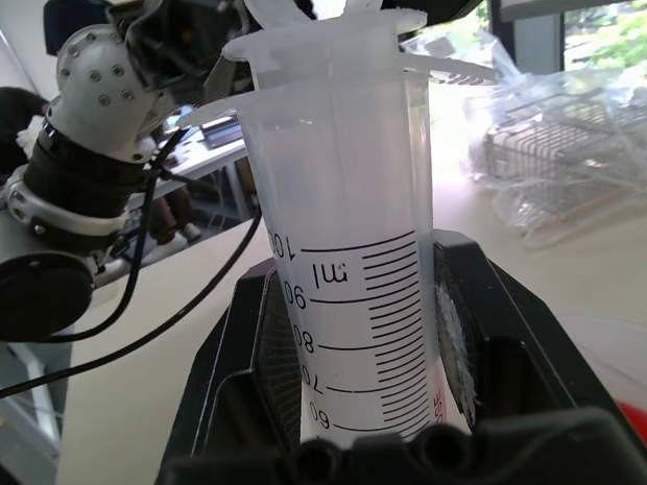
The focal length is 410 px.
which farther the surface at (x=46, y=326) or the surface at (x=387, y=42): the surface at (x=46, y=326)
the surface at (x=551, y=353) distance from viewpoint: 6.3 centimeters
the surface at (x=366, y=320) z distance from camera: 7.7 centimeters
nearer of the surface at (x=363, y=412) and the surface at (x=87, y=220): the surface at (x=363, y=412)
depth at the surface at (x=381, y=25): 6.8 centimeters
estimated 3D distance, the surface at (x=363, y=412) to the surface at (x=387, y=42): 7.2 centimeters
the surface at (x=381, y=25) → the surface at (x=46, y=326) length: 26.2 centimeters
